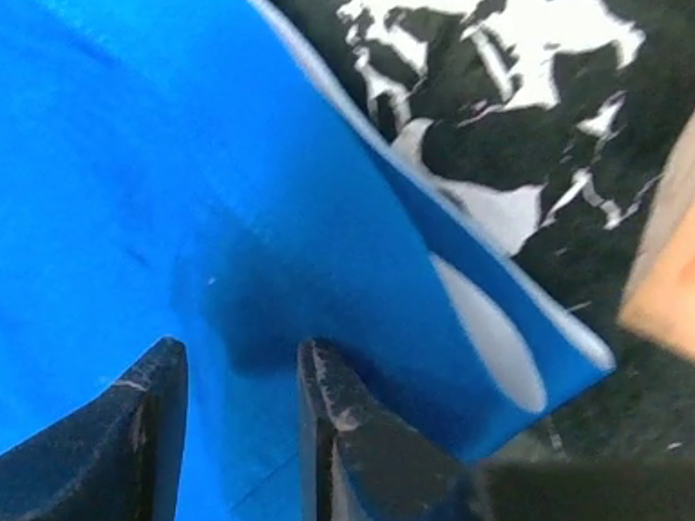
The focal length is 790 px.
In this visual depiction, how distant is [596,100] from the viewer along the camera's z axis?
4.62 inches

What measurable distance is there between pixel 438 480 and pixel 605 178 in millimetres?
62

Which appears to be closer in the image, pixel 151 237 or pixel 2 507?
pixel 2 507

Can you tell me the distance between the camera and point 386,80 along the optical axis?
13.0cm

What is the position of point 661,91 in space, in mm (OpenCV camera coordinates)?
(43, -24, 113)

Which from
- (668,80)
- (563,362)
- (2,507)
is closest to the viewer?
(2,507)

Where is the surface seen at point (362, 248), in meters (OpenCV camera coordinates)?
(0.002, -0.002, 0.135)

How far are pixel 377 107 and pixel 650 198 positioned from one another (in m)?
0.045

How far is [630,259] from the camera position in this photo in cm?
12.6

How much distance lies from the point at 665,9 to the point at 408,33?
3.7 centimetres

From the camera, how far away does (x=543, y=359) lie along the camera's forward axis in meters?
0.135

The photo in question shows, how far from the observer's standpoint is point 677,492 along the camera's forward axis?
0.116 ft

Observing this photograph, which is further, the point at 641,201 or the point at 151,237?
the point at 151,237

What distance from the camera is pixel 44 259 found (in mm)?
172

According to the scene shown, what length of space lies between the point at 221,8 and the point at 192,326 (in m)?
0.066

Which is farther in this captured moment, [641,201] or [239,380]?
[239,380]

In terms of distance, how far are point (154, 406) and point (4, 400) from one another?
0.104 m

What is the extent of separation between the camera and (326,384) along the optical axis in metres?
0.116

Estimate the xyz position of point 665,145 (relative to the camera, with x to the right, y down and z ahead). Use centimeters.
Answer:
(4.5, -1.6, 11.6)

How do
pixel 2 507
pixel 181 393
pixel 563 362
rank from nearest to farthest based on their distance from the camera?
1. pixel 2 507
2. pixel 563 362
3. pixel 181 393

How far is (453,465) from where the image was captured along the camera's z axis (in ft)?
0.281

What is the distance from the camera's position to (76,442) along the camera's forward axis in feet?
0.296

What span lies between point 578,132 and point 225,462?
104mm
